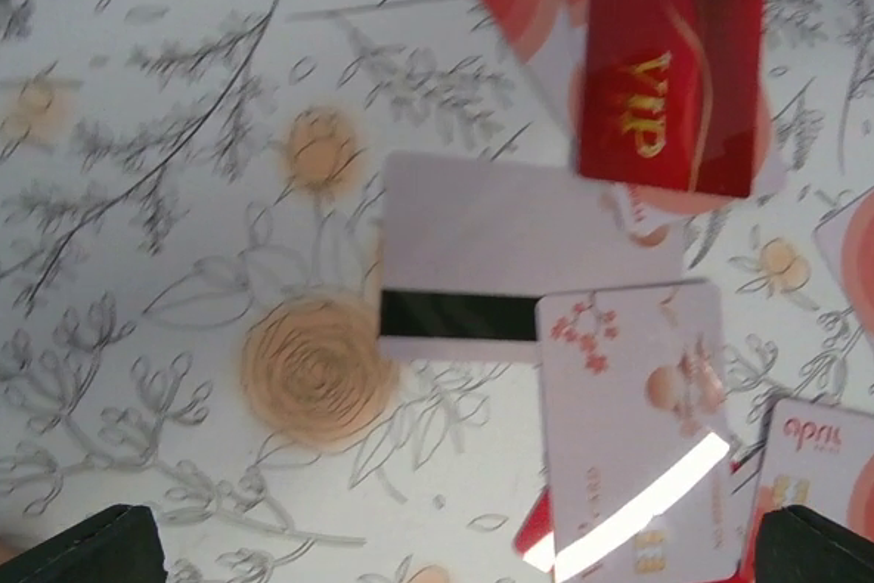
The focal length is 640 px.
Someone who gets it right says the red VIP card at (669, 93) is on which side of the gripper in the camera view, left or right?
right
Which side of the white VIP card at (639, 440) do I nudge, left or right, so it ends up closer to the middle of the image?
right
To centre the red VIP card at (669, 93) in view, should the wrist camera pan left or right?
right
